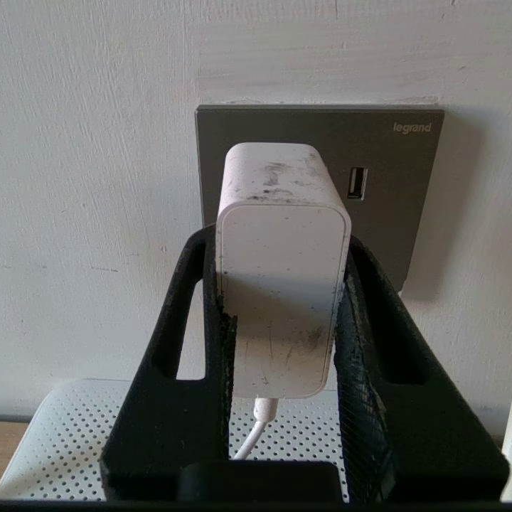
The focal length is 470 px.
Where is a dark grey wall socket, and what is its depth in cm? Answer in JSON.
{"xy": [375, 141], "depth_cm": 17.0}
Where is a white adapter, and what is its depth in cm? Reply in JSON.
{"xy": [283, 222], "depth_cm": 10.1}
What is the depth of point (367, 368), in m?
0.082
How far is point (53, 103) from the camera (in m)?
0.177
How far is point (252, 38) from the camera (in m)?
0.161
